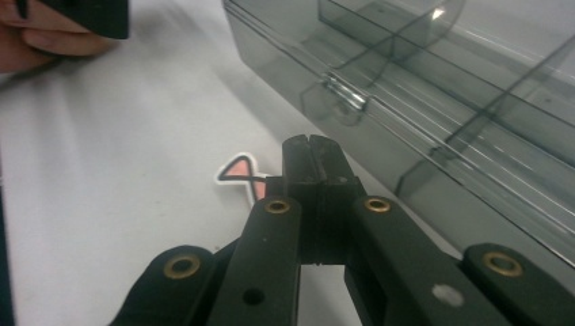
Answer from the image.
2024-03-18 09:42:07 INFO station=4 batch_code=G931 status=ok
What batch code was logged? The logged batch code is G931.
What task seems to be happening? The gripper seems to be picking up a small flat item, perhaps to put it in the container.
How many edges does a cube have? A cube has 12 edges.
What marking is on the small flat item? It has dark lines and a white border around its edge.
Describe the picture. A dark gripper is over a small flat pink piece on a white surface, beside a clear plastic box with compartments.
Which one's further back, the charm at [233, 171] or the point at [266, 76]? the point at [266, 76]
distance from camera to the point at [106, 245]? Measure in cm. 13.2 cm
